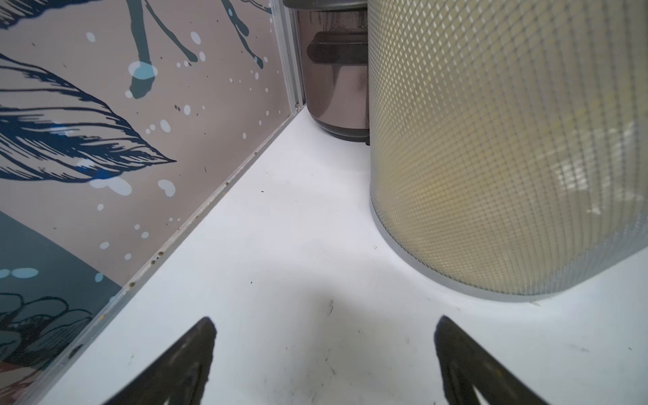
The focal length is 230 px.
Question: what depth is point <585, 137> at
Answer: about 3.3 inches

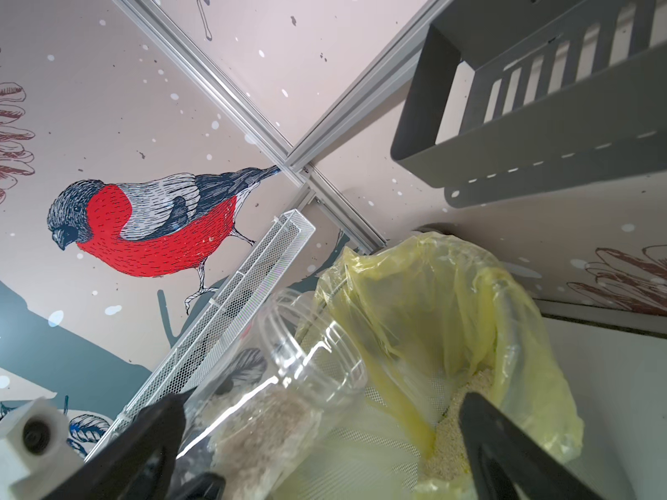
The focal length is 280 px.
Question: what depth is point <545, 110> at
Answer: about 4.4 inches

